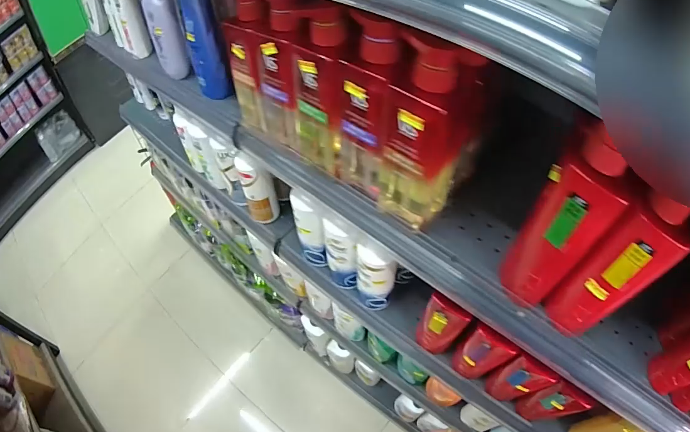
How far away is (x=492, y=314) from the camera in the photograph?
0.396 metres

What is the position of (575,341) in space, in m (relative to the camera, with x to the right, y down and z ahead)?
(0.244, 0.131, 0.341)

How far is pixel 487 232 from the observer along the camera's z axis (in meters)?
0.430

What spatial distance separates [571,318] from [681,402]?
0.597 feet

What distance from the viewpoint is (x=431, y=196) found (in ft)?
1.338

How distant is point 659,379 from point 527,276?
0.683ft

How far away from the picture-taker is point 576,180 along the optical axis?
0.243 meters

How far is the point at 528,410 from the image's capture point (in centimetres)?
56.7

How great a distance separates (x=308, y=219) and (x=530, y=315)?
404mm

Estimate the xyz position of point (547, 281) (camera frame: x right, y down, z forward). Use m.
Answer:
(0.189, 0.060, 0.322)

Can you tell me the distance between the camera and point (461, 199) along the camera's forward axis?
45.8 cm

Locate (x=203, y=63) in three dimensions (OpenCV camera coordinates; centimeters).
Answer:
(-22.2, -23.7, 53.6)

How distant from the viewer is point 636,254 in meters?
0.225

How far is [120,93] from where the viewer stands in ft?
4.327

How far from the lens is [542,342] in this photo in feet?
1.196
